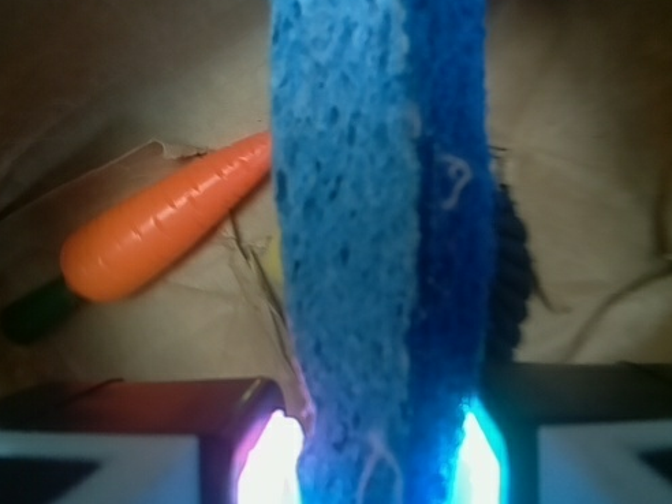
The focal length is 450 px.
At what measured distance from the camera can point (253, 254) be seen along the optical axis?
0.176m

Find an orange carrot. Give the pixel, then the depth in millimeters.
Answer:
[164, 235], 155 millimeters

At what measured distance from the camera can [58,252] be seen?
0.560ft

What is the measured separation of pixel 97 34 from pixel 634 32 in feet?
0.610

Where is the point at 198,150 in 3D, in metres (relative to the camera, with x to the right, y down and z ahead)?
(-0.051, -0.038, 0.168)

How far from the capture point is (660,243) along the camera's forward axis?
172mm

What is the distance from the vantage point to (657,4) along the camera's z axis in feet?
0.460

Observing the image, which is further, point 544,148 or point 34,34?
point 544,148

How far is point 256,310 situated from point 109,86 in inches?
3.89

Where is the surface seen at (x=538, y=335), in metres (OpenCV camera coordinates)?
(0.084, 0.035, 0.184)

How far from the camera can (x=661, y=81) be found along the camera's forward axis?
155 millimetres

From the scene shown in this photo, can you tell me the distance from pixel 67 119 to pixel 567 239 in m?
0.197

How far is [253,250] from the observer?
6.92 inches

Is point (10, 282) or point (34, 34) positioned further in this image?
point (10, 282)

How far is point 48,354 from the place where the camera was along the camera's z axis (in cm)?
17.9

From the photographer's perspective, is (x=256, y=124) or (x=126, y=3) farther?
(x=256, y=124)

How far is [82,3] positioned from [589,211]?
7.48 inches

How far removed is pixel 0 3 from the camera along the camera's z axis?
10.4 centimetres

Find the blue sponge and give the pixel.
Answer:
(379,213)
